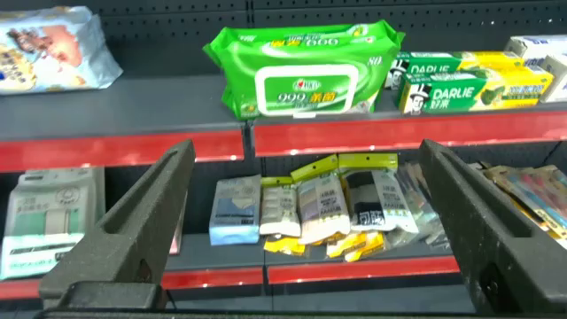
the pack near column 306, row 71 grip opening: 10.6 cm
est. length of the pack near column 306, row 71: 18.4 cm
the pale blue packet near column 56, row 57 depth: 43.8 cm
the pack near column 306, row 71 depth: 31.8 cm
